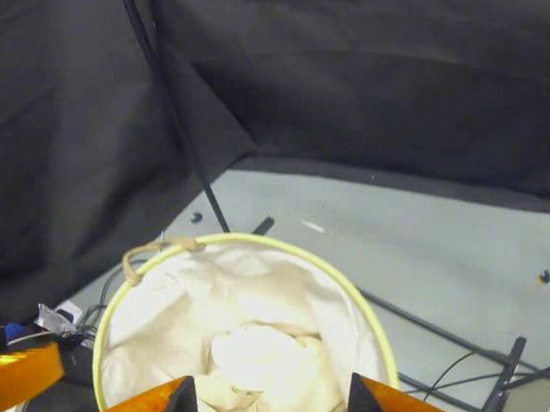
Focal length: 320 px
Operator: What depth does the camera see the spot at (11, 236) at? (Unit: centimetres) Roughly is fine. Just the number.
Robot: 68
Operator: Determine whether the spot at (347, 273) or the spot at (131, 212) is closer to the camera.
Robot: spot at (347, 273)
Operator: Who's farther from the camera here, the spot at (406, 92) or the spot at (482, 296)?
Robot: spot at (406, 92)
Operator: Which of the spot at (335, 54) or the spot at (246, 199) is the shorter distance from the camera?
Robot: spot at (335, 54)
